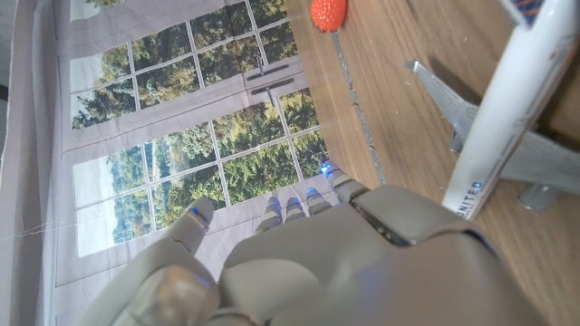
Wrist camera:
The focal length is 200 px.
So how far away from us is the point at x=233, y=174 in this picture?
Roughly 21 inches.

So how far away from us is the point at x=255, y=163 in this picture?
Roughly 21 inches.

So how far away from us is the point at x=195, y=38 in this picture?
Roughly 25 inches.

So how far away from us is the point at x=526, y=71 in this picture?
Roughly 3 inches.

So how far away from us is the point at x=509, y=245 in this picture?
Roughly 5 inches.

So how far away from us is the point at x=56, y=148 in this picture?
Roughly 23 inches.

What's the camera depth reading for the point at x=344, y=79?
Roughly 12 inches.

